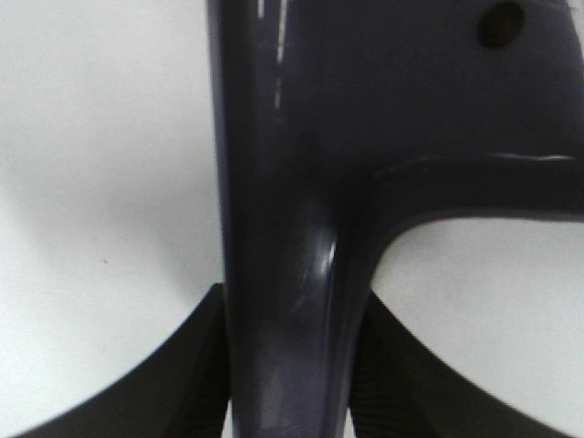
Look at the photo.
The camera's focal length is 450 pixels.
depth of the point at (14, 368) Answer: ~13.9 cm
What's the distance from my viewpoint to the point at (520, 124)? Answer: ~10.3 cm
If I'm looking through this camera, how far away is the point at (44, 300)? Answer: ~12.5 cm
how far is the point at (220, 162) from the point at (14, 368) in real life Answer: ~9.6 cm
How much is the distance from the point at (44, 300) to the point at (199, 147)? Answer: ~6.6 cm
